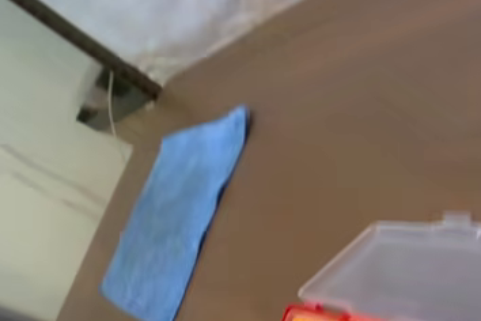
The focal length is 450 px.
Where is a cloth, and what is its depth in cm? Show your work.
Location: (147, 276)
Endpoints: (132, 314), (212, 122)
Size in the image = sqrt((212 - 132)^2 + (314 - 122)^2) = 208 px
Real size: about 30.4 cm
Distance = focal length * real size / size in the image = 450 * 30.4 / 208 = 65.8 cm
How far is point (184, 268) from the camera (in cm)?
55.1
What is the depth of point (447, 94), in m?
0.321
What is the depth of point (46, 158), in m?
1.749
